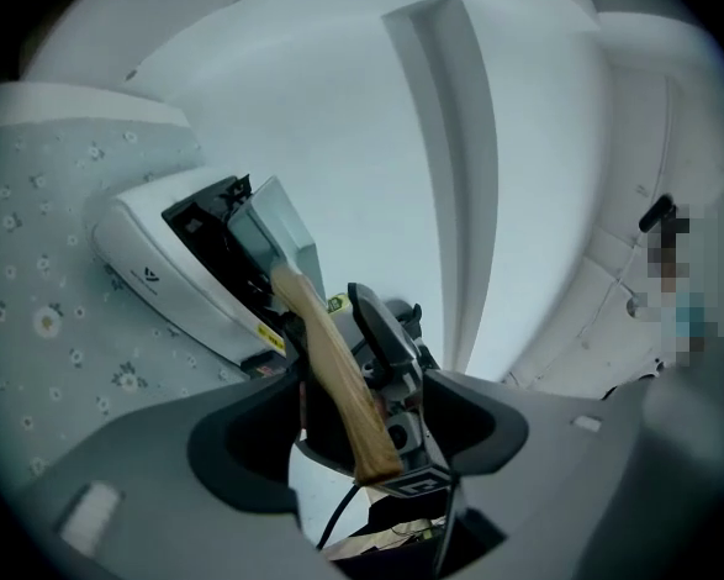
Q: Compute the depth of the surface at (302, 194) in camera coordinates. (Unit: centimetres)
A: 47.4
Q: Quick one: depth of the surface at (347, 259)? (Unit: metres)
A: 0.643
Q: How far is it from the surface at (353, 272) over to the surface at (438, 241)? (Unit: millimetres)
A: 366
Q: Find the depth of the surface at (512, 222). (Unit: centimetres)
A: 55.0
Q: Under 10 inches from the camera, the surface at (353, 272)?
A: no
